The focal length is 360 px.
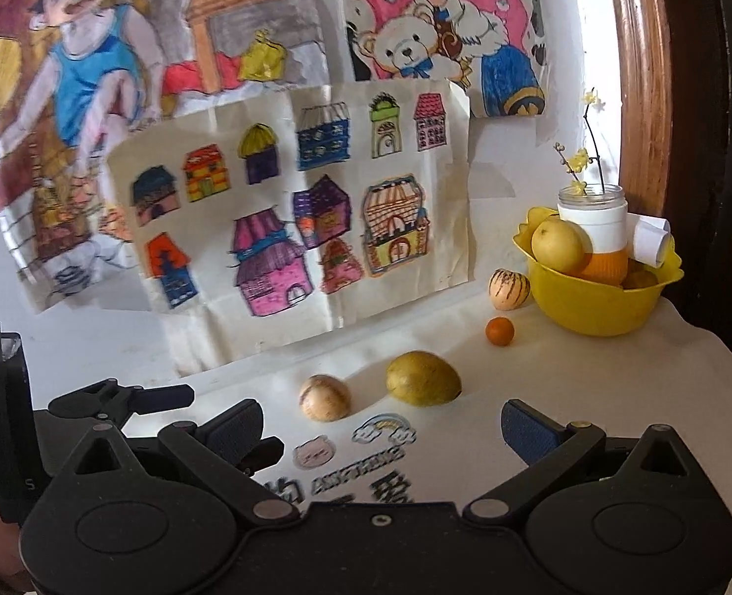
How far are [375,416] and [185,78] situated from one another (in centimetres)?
36.8

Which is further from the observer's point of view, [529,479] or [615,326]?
[615,326]

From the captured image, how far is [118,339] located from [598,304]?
517mm

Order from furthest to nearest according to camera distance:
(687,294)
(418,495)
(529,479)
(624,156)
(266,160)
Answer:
(687,294) → (624,156) → (266,160) → (418,495) → (529,479)

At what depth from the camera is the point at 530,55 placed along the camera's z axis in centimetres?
35.1

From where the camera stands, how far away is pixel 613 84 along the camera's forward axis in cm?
34.6

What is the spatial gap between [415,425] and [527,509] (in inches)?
11.61

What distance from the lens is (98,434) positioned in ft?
0.22

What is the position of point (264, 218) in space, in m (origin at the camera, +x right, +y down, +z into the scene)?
(-0.099, -0.077, 0.346)

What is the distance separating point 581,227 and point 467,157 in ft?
0.50

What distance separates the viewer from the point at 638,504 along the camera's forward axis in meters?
0.04

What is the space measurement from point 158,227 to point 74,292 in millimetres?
127

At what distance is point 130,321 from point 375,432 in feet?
0.94

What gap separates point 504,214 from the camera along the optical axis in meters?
0.45

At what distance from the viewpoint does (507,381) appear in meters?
0.36

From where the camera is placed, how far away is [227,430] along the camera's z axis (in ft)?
0.32

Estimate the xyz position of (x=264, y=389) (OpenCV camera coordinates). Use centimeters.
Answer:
(-11.6, 10.4, 40.2)

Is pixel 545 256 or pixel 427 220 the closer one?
pixel 545 256

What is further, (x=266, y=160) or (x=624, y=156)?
(x=624, y=156)

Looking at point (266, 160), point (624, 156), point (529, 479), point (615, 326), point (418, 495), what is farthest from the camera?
point (624, 156)

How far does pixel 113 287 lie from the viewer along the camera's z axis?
321mm

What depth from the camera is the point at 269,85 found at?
28.8 cm

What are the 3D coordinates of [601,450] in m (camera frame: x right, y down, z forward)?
(0.056, 0.036, 0.069)
